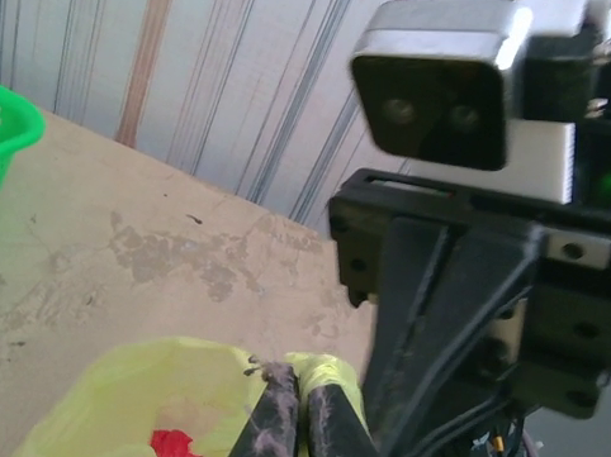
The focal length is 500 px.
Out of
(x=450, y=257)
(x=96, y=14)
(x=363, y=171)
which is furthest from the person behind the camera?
(x=96, y=14)

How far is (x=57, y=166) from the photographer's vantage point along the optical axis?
607 millimetres

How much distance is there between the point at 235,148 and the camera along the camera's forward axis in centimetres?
75.3

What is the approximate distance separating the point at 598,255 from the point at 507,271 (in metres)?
0.035

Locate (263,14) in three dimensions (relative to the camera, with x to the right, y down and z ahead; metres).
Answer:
(-0.057, -0.286, 0.651)

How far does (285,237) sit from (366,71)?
0.565 m

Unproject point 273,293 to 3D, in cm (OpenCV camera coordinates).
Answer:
(-3.8, 7.6, 58.6)

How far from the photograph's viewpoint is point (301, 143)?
735mm

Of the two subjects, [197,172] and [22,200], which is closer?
[22,200]

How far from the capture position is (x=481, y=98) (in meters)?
0.121

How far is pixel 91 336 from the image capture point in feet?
1.444

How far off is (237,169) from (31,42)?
355 mm

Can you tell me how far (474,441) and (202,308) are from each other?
0.311 metres

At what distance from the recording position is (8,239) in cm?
48.5

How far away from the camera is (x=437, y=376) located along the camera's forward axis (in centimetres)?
12.7

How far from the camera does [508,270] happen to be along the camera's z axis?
0.138 metres

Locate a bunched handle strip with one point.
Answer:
[337, 376]

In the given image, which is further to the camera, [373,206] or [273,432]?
[373,206]
